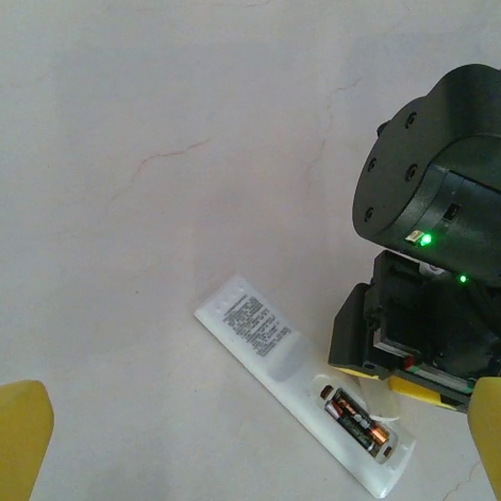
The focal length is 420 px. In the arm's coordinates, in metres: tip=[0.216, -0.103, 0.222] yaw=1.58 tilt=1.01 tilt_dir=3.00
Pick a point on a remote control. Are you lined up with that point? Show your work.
Remote control: pixel (273, 353)
Spot straight below the gripper: (184, 463)
Error right in the picture: about 0.056 m
Error up in the picture: about 0.069 m
Picture right, in the arm's axes = (cos(yaw), sin(yaw)) = (cos(1.58), sin(1.58)) = (-0.009, 1.000)
Picture up, in the arm's axes = (-sin(yaw), cos(yaw)) = (-1.000, -0.009)
Move = error right * picture right + error up * picture up = 0.056 * (-0.009, 1.000) + 0.069 * (-1.000, -0.009) = (-0.070, 0.055) m
Target = tip + move = (0.216, -0.103) + (-0.070, 0.055) = (0.146, -0.048) m
Distance to move = sqrt((-0.070)^2 + 0.055^2) = 0.089 m
Lined up (within 0.02 m)? 0.089 >= 0.02, so no
